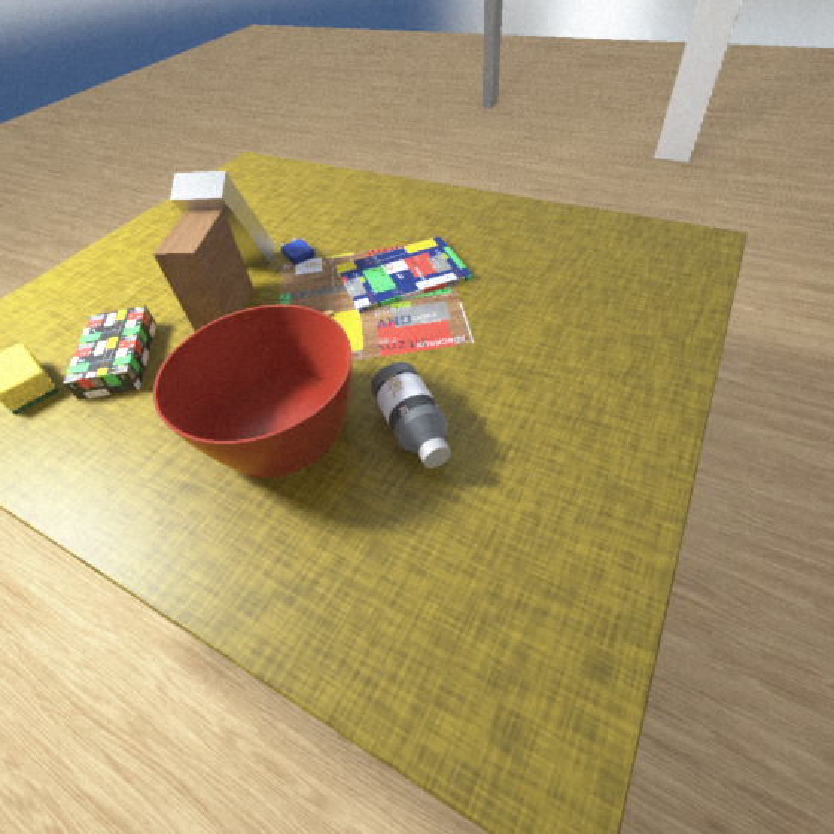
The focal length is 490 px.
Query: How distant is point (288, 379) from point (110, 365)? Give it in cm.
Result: 22.5 cm.
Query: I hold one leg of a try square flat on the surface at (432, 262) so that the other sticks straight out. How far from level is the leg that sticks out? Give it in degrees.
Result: 90 deg.
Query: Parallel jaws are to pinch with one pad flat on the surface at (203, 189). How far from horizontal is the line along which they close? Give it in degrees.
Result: 62 deg.
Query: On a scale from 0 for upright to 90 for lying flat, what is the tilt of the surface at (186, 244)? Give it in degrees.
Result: 89 deg.
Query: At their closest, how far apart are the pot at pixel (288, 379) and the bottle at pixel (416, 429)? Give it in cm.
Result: 2.5 cm.
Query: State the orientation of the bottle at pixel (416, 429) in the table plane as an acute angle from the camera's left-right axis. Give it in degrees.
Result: 67 deg.
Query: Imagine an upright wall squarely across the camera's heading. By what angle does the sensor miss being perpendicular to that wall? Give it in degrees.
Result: 41 deg.
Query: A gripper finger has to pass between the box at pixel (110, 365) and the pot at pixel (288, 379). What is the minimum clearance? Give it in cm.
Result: 12.0 cm.
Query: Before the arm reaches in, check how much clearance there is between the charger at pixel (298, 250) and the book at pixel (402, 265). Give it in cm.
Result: 5.8 cm.
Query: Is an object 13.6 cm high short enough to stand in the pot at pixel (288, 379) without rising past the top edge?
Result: No.
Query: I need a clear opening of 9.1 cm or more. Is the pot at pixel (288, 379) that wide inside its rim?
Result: Yes.
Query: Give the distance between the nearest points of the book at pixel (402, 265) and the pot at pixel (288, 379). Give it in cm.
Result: 13.0 cm.
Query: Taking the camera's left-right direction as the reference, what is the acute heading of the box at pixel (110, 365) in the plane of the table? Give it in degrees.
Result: 79 deg.
